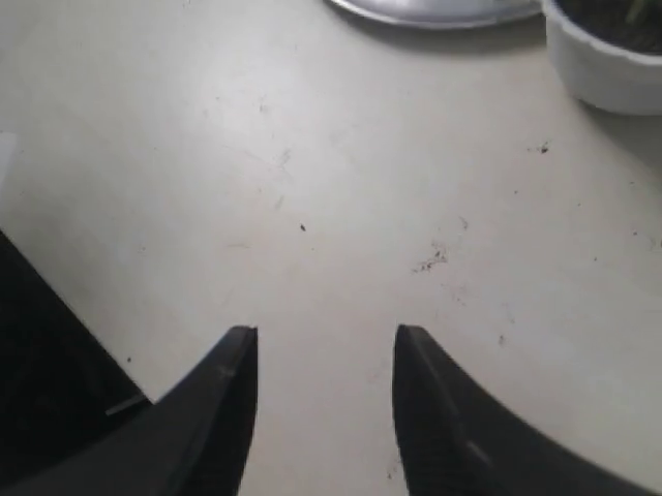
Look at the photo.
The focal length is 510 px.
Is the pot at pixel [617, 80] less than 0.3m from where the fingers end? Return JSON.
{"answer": true}
